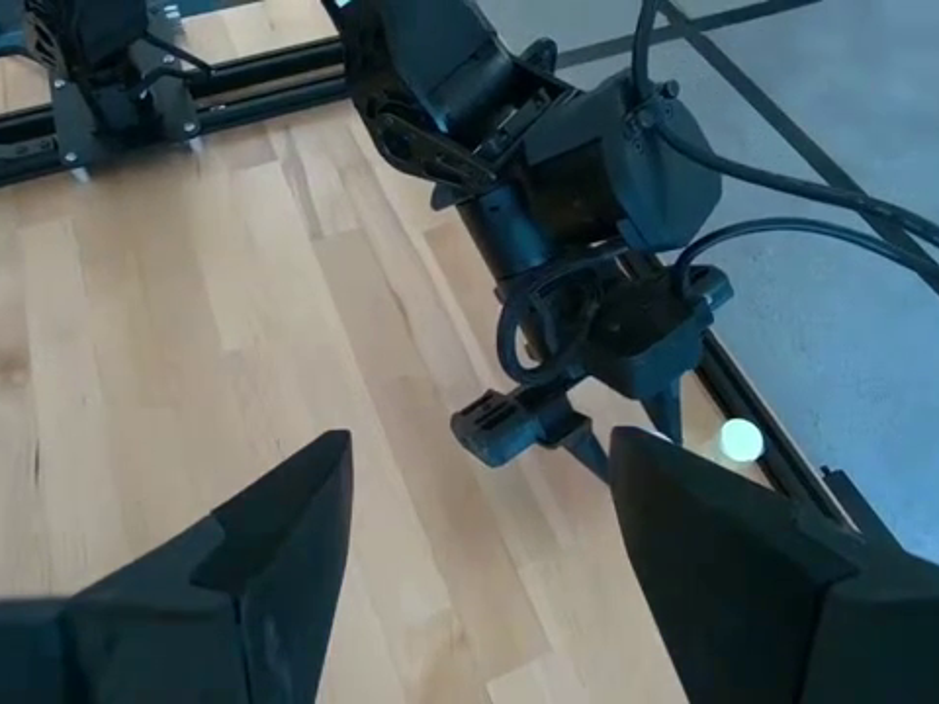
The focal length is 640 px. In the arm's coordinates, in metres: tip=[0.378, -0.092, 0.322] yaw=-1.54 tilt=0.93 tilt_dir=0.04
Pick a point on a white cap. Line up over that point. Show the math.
White cap: at (738, 433)
Spot straight below the gripper: (451, 663)
Offset right in the image ~ 0.185 m
Offset up in the image ~ 0.126 m
Image right, in the arm's axes = (cos(yaw), sin(yaw)) = (cos(-1.54), sin(-1.54)) = (0.031, -1.000)
Image up, in the arm's axes = (-sin(yaw), cos(yaw)) = (1.000, 0.031)
Move = offset right * image right + offset up * image up = 0.185 * (0.031, -1.000) + 0.126 * (1.000, 0.031) = (0.132, -0.181) m
New position = tip + move = (0.378, -0.092) + (0.132, -0.181) = (0.510, -0.273) m
Length of the move = sqrt(0.132**2 + (-0.181)**2) = 0.224 m
Lined up before moving (within 0.02 m)? 0.224 >= 0.02, so no
